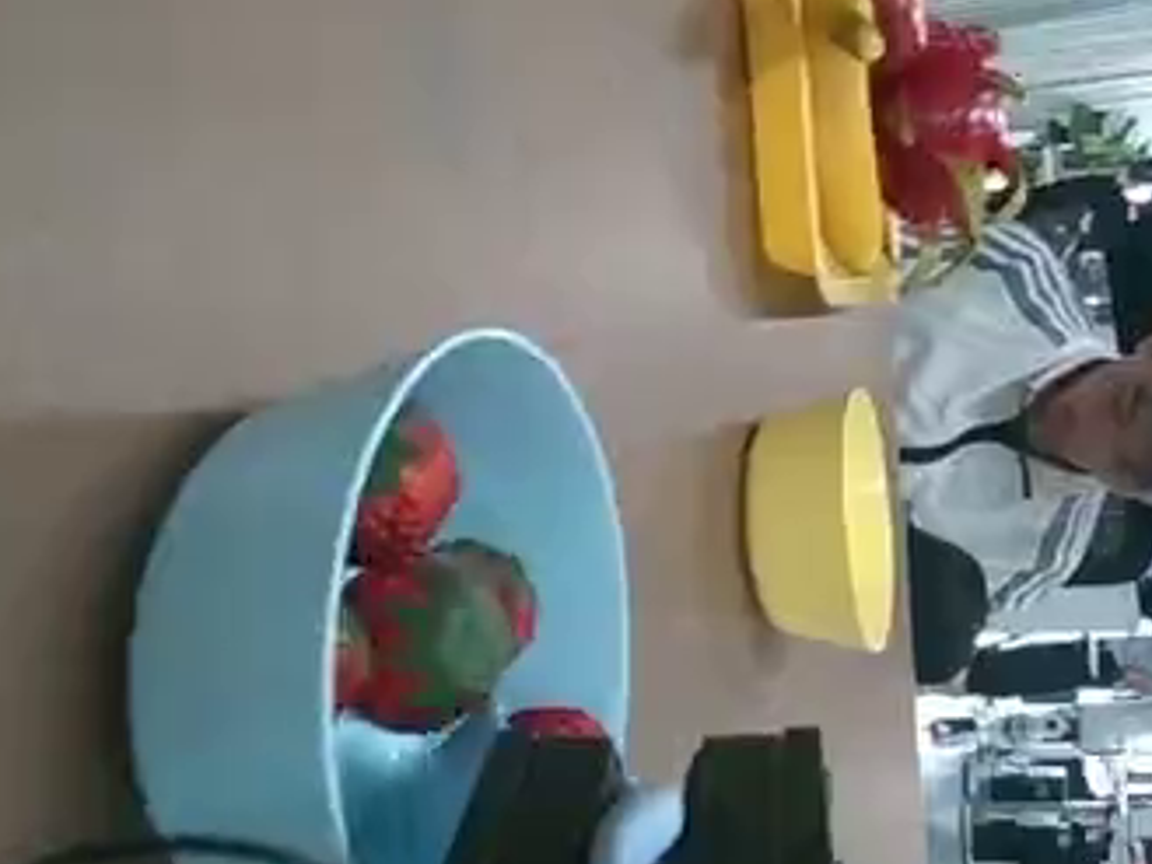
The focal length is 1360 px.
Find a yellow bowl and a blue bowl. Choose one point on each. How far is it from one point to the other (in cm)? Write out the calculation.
Yellow bowl: pixel (817, 480), depth ~ 56.5 cm
Blue bowl: pixel (239, 750), depth ~ 19.8 cm
Offset in the image plane ~ 10.4 cm
Depth offset = 56.5 - 19.8 = 36.7 cm
Distance = sqrt(offset in the image plane**2 + depth offset**2) = sqrt(10.4**2 + 36.7**2) = 38.1 cm
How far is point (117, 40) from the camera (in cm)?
22.8
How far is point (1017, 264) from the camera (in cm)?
147.4
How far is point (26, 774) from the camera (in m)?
0.20
